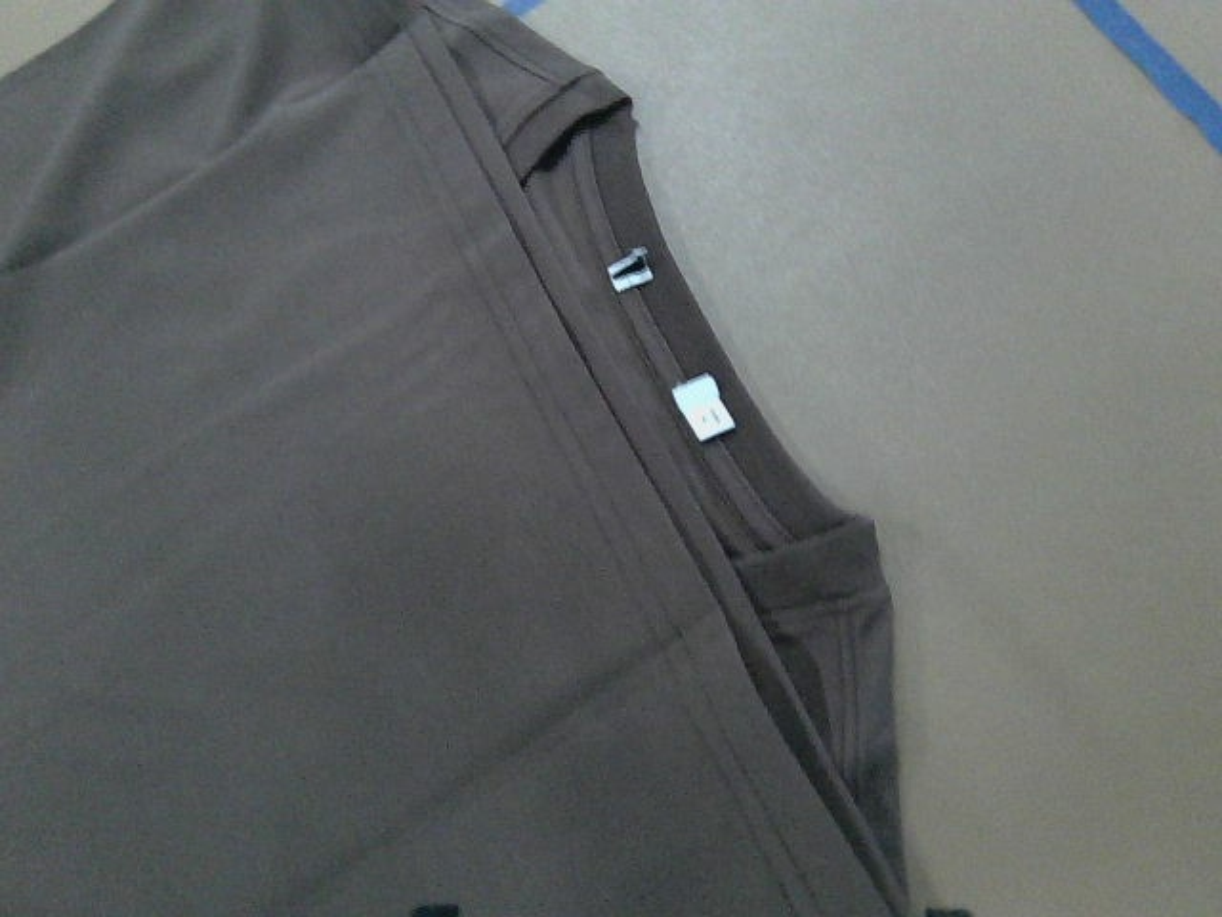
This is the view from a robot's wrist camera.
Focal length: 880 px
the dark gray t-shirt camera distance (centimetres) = 28.5
